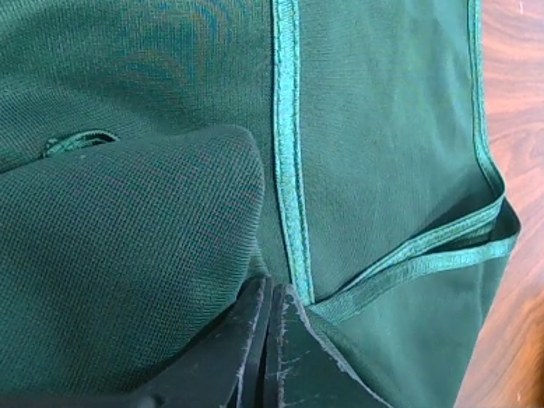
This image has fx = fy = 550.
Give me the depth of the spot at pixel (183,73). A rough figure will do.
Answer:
~13 cm
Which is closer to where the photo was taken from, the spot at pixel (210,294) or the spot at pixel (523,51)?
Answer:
The spot at pixel (210,294)
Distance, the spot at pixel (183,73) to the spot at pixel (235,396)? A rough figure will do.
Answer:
~8 cm
